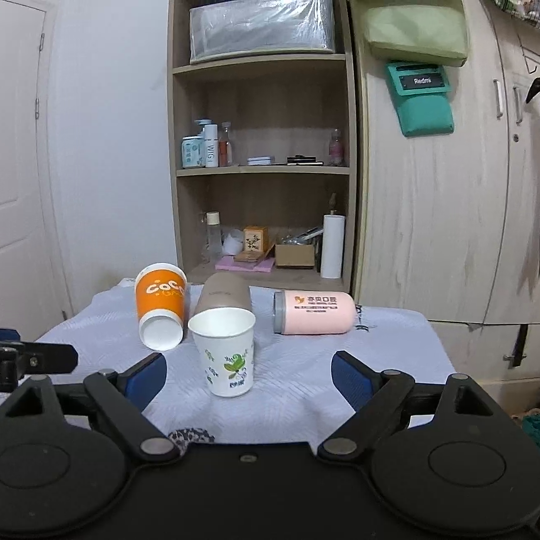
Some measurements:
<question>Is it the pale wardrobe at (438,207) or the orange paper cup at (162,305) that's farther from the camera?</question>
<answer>the pale wardrobe</answer>
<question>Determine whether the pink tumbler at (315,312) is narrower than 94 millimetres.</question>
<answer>yes</answer>
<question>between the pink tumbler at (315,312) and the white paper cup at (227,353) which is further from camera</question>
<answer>the pink tumbler</answer>
